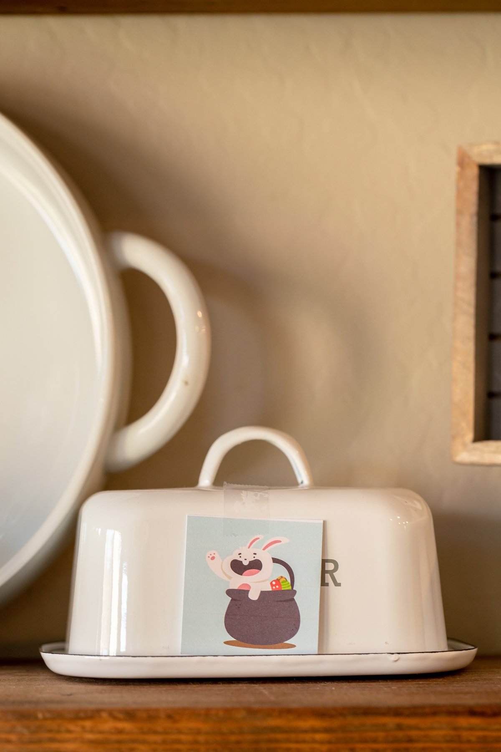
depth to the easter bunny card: 49.8 centimetres
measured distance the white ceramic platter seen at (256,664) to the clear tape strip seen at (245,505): 7.4 centimetres
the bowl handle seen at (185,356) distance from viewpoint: 56.0 centimetres
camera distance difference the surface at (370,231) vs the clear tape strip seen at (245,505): 11.6 centimetres
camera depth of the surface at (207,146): 62.6 centimetres
